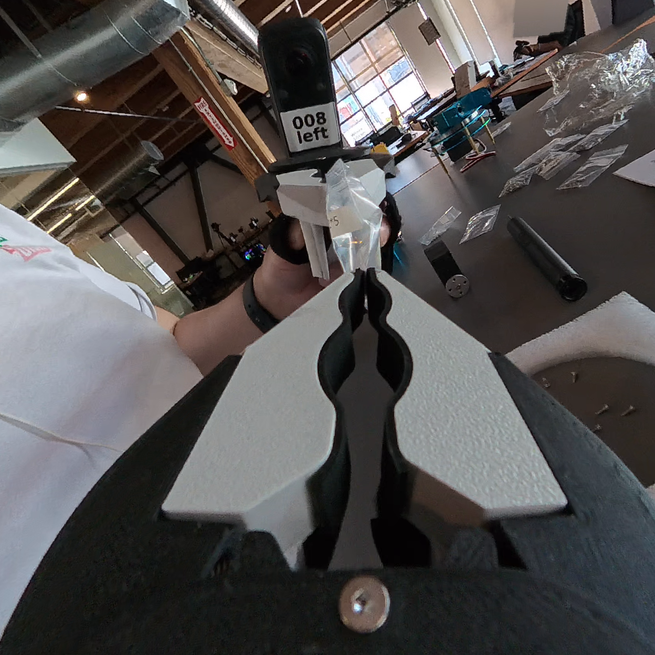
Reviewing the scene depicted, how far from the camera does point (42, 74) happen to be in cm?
283.9

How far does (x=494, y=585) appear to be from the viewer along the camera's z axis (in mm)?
51

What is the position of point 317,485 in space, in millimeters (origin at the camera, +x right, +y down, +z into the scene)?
(-1, 26, 72)

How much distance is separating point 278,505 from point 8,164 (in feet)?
13.588

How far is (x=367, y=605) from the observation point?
0.054 metres

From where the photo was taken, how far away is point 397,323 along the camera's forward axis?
0.342 feet

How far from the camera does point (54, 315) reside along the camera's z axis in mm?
303

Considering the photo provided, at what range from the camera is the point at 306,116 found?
296 millimetres

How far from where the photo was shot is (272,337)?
104 millimetres

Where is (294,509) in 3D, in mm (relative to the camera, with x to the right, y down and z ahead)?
(-4, 29, 71)

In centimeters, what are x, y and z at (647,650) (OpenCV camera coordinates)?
(3.5, 3.5, 4.4)

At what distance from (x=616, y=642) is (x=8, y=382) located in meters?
0.288

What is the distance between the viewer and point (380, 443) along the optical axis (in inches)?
10.63

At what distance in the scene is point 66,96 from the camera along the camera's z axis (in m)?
3.043

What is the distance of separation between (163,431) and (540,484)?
0.217 ft
